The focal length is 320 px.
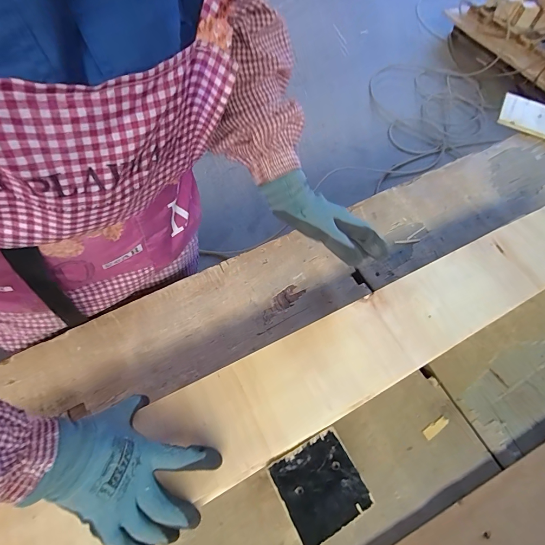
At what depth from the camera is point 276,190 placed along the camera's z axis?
37.5cm

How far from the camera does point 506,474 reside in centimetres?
43.9

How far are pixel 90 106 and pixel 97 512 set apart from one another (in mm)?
332

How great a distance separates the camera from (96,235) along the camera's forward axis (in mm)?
349

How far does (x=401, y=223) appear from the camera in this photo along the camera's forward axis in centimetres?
62.1

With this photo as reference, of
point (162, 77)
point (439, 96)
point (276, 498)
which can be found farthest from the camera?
point (439, 96)

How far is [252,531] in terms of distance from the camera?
0.399 meters

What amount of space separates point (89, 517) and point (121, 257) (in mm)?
274

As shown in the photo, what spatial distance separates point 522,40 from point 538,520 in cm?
214.1

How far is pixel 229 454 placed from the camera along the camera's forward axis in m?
0.353

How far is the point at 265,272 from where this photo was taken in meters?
0.561

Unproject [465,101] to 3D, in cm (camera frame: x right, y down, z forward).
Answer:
(102.4, -90.9, 170.9)

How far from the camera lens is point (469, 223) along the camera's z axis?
24.78 inches

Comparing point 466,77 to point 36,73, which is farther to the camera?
point 466,77

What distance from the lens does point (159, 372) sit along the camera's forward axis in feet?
1.559

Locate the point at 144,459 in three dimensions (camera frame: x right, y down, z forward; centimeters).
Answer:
(-12.2, 17.9, 30.8)

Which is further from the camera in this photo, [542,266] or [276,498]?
[542,266]

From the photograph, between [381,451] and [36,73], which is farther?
[381,451]

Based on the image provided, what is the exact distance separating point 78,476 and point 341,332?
317 millimetres

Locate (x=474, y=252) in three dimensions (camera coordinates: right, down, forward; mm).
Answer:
(315, -32, 503)

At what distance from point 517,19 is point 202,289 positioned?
2132 mm

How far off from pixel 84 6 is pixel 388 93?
1.952 m

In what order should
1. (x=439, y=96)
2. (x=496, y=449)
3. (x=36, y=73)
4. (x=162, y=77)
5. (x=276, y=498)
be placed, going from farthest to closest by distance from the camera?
1. (x=439, y=96)
2. (x=496, y=449)
3. (x=276, y=498)
4. (x=162, y=77)
5. (x=36, y=73)
